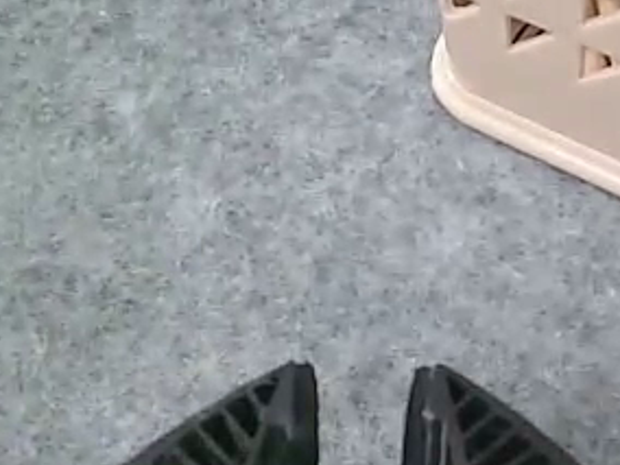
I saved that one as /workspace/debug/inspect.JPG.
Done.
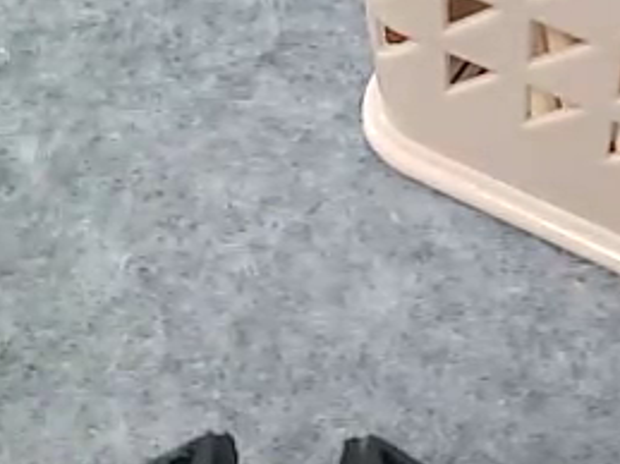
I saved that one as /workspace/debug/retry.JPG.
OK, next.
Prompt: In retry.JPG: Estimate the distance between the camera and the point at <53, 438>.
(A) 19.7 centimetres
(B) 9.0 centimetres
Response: (A)

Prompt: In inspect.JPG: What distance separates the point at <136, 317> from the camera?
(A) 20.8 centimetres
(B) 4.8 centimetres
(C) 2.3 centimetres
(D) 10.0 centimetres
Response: (A)

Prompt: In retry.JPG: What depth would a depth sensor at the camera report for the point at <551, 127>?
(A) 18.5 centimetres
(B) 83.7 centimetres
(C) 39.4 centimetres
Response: (A)

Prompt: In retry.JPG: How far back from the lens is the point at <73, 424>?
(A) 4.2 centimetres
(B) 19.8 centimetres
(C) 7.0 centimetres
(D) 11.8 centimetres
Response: (B)

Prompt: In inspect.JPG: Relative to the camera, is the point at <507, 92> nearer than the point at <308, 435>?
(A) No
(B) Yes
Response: (A)

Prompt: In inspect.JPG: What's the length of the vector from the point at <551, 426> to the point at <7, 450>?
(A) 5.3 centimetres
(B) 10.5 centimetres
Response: (B)

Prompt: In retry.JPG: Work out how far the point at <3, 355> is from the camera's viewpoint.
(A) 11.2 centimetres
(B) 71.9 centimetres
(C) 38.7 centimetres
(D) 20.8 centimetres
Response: (D)

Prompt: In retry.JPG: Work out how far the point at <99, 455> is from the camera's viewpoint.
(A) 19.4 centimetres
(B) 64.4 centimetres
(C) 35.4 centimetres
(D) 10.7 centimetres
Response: (A)

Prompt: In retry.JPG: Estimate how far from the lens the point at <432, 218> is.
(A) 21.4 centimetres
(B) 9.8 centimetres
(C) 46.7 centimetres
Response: (A)

